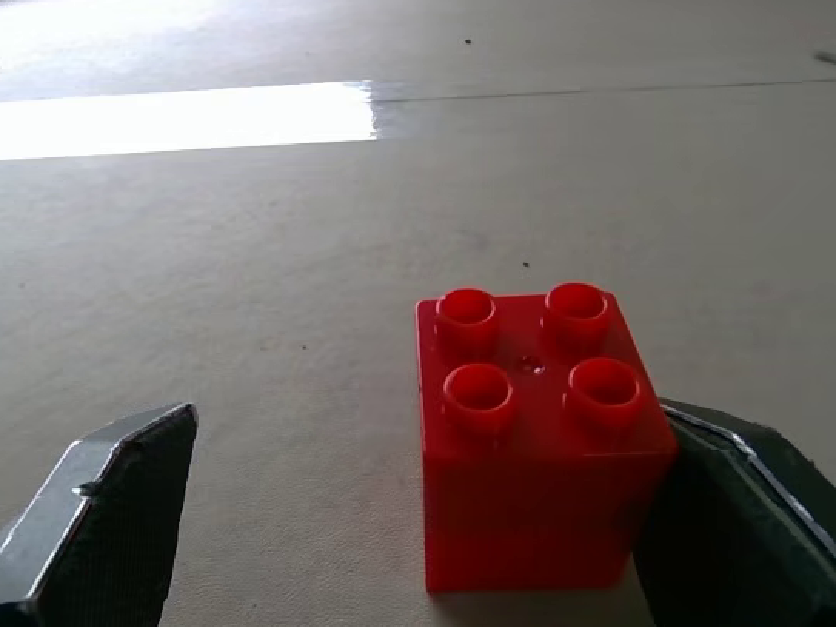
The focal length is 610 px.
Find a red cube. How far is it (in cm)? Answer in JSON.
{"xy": [551, 445], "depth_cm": 7.4}
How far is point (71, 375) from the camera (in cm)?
14.7
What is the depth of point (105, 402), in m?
0.139
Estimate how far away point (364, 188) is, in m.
0.196
